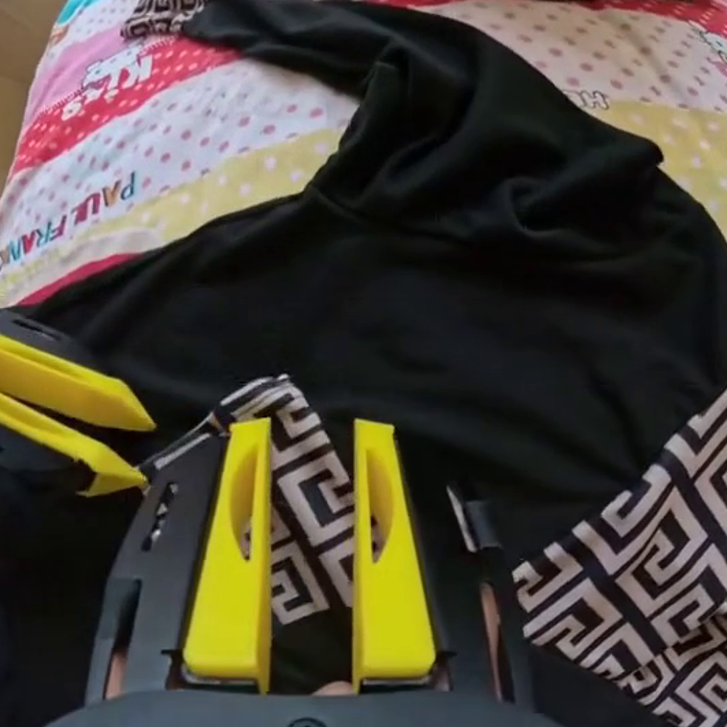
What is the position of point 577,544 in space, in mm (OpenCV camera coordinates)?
(86, 65, 128)

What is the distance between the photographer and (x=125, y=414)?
0.142 m

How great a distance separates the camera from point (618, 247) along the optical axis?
13.5 centimetres

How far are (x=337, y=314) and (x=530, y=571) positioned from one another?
130 mm

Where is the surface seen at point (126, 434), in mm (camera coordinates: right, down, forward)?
(-113, 30, 158)

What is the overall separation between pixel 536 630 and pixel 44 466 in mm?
202

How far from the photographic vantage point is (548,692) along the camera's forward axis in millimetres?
115

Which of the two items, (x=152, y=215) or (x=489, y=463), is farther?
(x=152, y=215)

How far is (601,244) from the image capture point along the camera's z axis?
0.136 m

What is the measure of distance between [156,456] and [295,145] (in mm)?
164

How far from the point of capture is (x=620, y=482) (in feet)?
0.415

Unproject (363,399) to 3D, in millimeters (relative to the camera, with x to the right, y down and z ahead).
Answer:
(0, 14, 149)

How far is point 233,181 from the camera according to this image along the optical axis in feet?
0.585

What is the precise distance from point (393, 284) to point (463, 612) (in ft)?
0.395

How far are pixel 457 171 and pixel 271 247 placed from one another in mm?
82

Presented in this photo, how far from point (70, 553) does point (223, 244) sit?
189mm

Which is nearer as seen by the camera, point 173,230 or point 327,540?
point 327,540

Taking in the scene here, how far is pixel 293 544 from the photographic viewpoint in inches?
5.55

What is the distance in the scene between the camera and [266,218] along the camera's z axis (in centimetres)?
16.0

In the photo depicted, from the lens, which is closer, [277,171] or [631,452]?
[631,452]

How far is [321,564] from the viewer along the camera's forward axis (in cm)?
13.9
